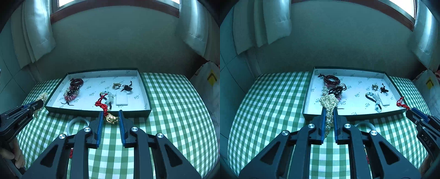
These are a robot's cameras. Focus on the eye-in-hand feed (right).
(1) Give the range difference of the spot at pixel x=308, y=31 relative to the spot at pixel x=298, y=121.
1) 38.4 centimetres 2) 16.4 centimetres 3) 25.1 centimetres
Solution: 2)
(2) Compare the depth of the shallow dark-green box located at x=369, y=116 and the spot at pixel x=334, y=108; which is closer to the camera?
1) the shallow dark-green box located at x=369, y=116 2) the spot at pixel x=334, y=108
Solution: 2)
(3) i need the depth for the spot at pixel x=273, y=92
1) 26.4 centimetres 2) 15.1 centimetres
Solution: 1)
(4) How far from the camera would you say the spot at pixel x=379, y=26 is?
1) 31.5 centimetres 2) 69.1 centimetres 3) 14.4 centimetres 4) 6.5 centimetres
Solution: 1)
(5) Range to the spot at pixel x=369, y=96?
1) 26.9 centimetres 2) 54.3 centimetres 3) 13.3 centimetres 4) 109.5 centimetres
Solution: 1)
